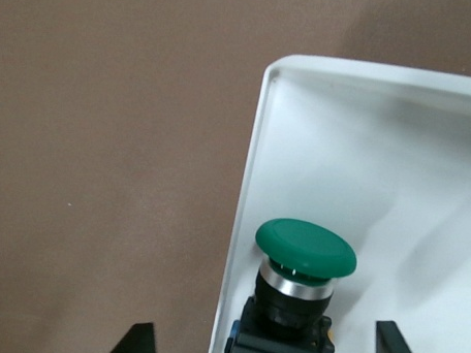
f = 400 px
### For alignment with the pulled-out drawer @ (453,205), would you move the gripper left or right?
Right

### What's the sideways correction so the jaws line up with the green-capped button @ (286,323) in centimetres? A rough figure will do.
Right 1 centimeter

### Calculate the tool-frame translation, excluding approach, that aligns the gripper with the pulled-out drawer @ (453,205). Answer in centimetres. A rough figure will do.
Right 9 centimeters, then up 5 centimeters

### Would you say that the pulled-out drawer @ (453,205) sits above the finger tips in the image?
Yes

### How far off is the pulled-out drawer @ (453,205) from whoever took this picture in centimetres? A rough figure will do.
About 19 centimeters

